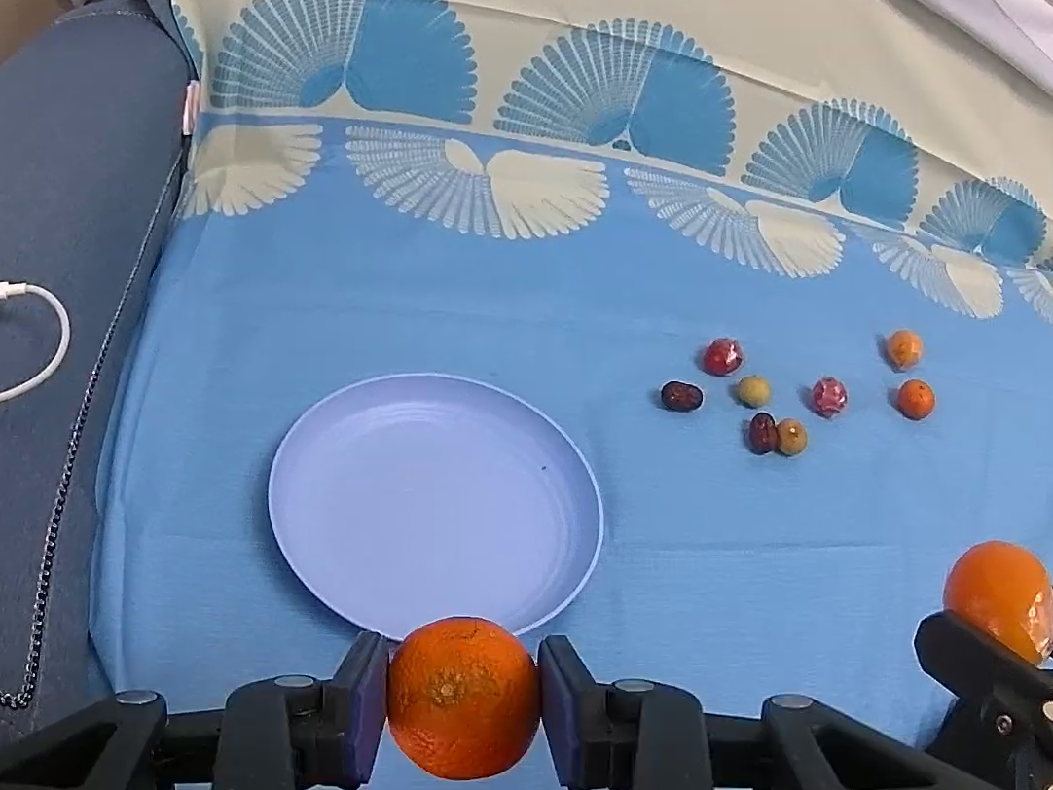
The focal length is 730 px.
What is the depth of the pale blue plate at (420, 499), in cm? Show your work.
Physical size ≈ 19.9 cm
Edge pixels: (270, 511), (601, 498)
Size in pixels = √((601 − 270)² + (511 − 498)²) = 331 px
Depth = focal length × physical size / size in pixels = 730 × 19.9 / 331 = 43.9 cm
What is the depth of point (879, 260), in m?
0.749
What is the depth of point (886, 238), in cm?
78.5
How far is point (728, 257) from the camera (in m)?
0.682
